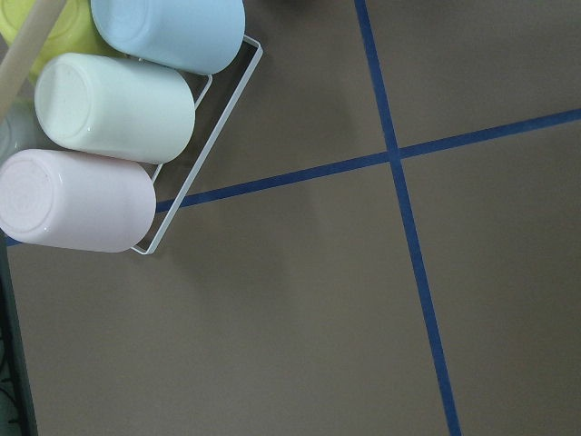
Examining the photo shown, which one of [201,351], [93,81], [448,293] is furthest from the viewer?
[201,351]

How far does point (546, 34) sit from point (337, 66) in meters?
0.188

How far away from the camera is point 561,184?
14.61 inches

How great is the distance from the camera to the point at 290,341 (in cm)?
39.8

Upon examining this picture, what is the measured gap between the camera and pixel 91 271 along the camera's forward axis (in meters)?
0.425

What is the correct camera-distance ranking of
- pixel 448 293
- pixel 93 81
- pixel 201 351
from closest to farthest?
pixel 93 81 → pixel 448 293 → pixel 201 351

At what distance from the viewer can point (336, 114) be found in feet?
1.307

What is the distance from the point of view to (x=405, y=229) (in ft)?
1.272

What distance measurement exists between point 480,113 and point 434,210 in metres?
0.097

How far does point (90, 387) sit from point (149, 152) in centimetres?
26.6

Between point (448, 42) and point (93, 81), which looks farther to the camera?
point (448, 42)

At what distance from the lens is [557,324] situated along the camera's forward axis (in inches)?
14.50

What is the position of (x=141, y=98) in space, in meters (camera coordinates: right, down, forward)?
(-0.100, -0.081, 0.283)

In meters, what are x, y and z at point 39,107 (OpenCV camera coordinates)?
(-0.159, -0.071, 0.267)

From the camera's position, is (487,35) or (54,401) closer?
(487,35)

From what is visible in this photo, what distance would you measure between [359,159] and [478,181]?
0.109 m

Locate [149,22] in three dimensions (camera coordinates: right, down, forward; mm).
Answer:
(-87, -122, 259)

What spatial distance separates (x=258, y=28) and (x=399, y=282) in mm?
277

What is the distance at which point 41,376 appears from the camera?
0.429 metres

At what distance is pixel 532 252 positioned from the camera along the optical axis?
1.223 ft

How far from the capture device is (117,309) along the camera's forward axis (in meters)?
0.421

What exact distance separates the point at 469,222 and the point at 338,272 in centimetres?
12.7
